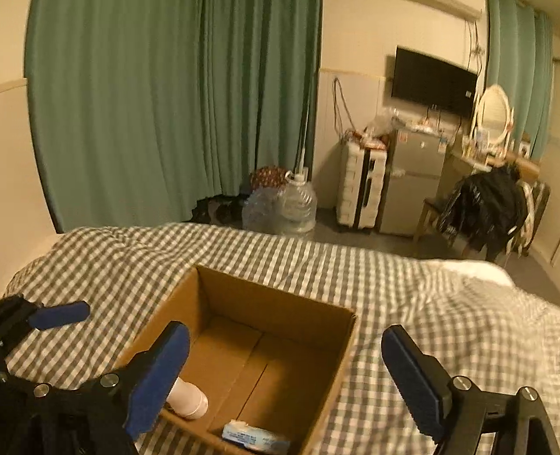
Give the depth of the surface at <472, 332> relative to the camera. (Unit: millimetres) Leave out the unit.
286
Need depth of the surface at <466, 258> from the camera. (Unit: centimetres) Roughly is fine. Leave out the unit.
120
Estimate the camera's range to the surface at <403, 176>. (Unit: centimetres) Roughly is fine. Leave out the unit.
172
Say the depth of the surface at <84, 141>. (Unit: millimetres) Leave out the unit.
858
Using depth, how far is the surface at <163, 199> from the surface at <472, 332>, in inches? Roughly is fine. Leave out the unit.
66
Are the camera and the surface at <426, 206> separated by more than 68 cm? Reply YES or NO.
YES
